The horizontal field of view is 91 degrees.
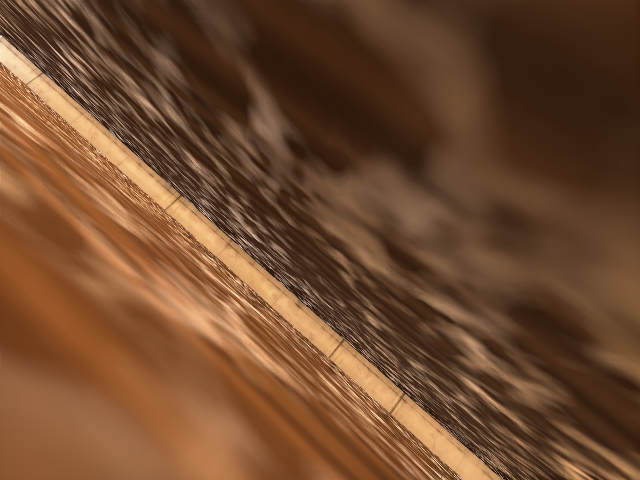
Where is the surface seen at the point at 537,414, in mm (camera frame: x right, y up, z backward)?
(159, -127, -230)

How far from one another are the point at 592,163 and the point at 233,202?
43.8 centimetres

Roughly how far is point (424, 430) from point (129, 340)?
136.4cm

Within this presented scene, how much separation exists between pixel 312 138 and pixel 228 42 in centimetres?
5.1

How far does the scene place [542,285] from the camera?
110 millimetres

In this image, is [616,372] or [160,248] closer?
[616,372]

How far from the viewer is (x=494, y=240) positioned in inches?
4.29

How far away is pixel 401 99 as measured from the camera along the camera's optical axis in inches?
3.50

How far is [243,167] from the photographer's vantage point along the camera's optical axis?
0.268 meters

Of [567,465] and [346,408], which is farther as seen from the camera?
[567,465]

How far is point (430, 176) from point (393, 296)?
16.4 centimetres

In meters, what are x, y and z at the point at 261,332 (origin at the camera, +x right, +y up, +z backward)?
(-0.047, -0.075, -0.255)

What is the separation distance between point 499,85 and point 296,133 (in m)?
0.098

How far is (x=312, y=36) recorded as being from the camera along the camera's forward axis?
0.094 meters

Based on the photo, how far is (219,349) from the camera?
11.4cm

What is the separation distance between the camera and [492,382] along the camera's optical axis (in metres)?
0.247

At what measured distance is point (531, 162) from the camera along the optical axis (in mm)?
76

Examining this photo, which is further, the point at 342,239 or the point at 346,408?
the point at 346,408

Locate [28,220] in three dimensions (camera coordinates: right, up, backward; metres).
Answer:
(-0.074, 0.005, -0.080)

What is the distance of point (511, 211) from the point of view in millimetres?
93

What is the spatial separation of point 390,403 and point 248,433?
4.200ft

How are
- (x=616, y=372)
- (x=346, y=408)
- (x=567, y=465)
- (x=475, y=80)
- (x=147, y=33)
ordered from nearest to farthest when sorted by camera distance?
1. (x=475, y=80)
2. (x=616, y=372)
3. (x=147, y=33)
4. (x=346, y=408)
5. (x=567, y=465)

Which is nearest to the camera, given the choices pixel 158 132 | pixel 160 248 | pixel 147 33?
pixel 147 33
